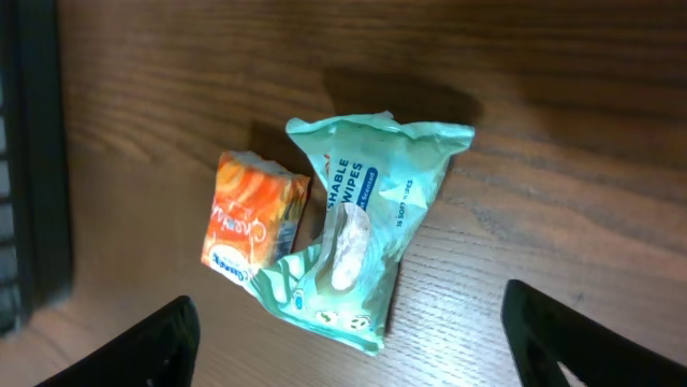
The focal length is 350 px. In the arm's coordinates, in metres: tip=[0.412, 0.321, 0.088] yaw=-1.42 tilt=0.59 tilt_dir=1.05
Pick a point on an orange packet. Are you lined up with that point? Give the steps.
Orange packet: pixel (261, 192)
Spot straight below the gripper: (427, 249)
Offset right in the image ≈ -0.081 m
Offset up in the image ≈ 0.028 m
Image right, in the arm's axes = (cos(yaw), sin(yaw)) = (cos(-1.42), sin(-1.42)) = (0.150, -0.989)
Image up, in the arm's axes = (-sin(yaw), cos(yaw)) = (0.989, 0.150)
Move = offset right × image right + offset up × image up = -0.081 × (0.150, -0.989) + 0.028 × (0.989, 0.150) = (0.016, 0.084) m
Target = tip + move = (0.412, 0.321) + (0.016, 0.084) = (0.428, 0.405) m
Distance to move = √(0.016² + 0.084²) = 0.086 m
Lined up (within 0.02 m)? 0.086 ≥ 0.02, so no
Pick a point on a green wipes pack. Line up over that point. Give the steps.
Green wipes pack: pixel (378, 157)
Spot straight below the gripper: (427, 249)
Offset right in the image ≈ -0.013 m
Offset up in the image ≈ 0.047 m
Image right, in the arm's axes = (cos(yaw), sin(yaw)) = (cos(-1.42), sin(-1.42)) = (0.150, -0.989)
Image up, in the arm's axes = (-sin(yaw), cos(yaw)) = (0.989, 0.150)
Move = offset right × image right + offset up × image up = -0.013 × (0.150, -0.989) + 0.047 × (0.989, 0.150) = (0.045, 0.020) m
Target = tip + move = (0.412, 0.321) + (0.045, 0.020) = (0.457, 0.341) m
Distance to move = √(0.045² + 0.020²) = 0.049 m
Already lined up (within 0.02 m)? 0.049 ≥ 0.02, so no
